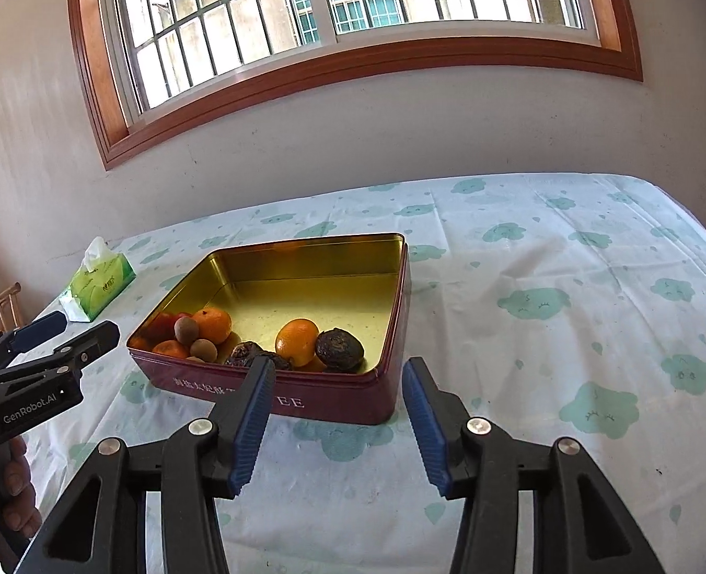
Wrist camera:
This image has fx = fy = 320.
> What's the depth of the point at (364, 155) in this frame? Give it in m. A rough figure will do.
around 0.68 m
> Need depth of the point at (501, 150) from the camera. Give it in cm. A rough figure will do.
around 62 cm
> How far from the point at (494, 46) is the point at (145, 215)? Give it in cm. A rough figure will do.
around 107 cm
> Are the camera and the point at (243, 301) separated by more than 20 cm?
yes
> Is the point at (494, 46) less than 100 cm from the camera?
yes
